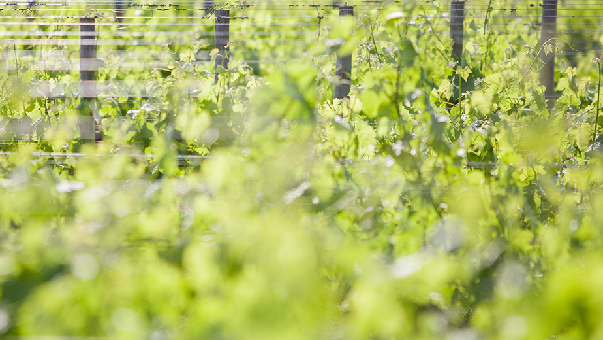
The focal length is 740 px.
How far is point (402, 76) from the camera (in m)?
2.684
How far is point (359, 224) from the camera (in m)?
2.433
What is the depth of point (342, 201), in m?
2.333
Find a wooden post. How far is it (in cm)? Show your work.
Location: (88, 76)
Endpoints: (87, 17), (88, 140)
Span in pixels = sqrt((88 - 87)^2 + (140 - 17)^2) = 123 px
Real span: about 70.0 cm
Distance = focal length * real span / span in pixels = 740 * 70.0 / 123 = 421.1 cm
